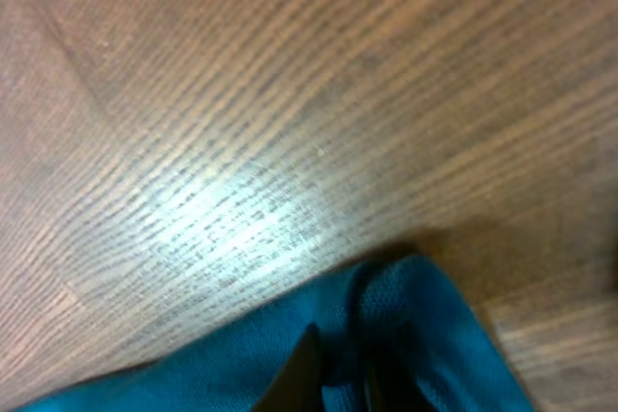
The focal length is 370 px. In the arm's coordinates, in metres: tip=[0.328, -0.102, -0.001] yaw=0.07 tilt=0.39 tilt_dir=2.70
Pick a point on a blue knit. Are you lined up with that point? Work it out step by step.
Blue knit: pixel (212, 378)
Where the gripper would land: (349, 341)
Offset right in the image ≈ -0.052 m
Offset up in the image ≈ -0.031 m
Image right, in the arm's axes = (cos(yaw), sin(yaw)) = (cos(0.07), sin(0.07)) = (0.998, 0.070)
Image up, in the arm's axes = (-sin(yaw), cos(yaw)) = (-0.070, 0.998)
Move = offset right × image right + offset up × image up = -0.052 × (0.998, 0.070) + (-0.031) × (-0.070, 0.998) = (-0.050, -0.035) m
Target = tip + move = (0.328, -0.102) + (-0.050, -0.035) = (0.278, -0.137) m
Length of the move = √((-0.050)² + (-0.035)²) = 0.061 m
Lined up (within 0.02 m)? 0.061 ≥ 0.02, so no
